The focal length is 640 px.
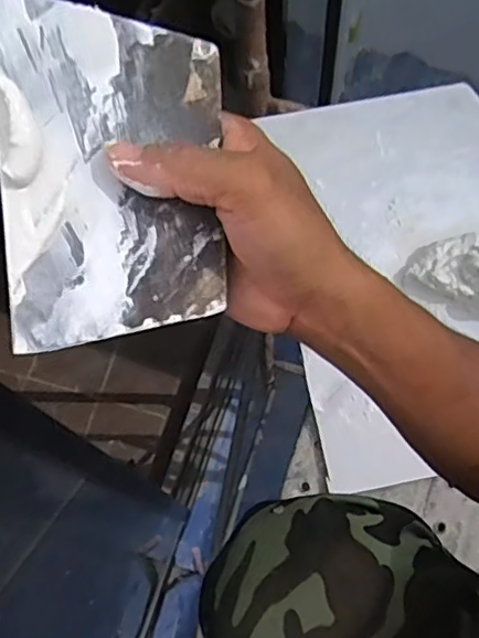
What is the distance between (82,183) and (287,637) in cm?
21.8

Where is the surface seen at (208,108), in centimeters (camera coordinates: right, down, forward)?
(-1.3, -9.1, 29.9)

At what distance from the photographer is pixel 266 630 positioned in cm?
27.6

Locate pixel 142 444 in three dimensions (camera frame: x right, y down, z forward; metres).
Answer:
(-0.426, 0.566, 2.875)

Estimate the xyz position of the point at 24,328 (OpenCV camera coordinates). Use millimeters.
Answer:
(-93, 5, 293)

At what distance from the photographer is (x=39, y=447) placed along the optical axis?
94.95 inches

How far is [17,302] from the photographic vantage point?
0.29 m

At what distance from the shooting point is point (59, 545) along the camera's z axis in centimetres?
233.9

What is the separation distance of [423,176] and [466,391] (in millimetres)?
554

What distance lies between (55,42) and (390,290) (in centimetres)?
18.3

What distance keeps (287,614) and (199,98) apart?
232 mm

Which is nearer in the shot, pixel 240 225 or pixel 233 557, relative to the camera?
pixel 240 225

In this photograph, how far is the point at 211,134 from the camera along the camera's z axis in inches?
11.83

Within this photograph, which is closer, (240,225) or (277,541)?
(240,225)

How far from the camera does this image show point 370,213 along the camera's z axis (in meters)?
0.82

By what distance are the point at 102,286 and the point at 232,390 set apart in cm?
252.7

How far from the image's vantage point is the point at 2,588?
220.7cm

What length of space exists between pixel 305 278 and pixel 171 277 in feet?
0.20

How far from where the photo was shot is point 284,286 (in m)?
0.29

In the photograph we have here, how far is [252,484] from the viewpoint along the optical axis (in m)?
2.10
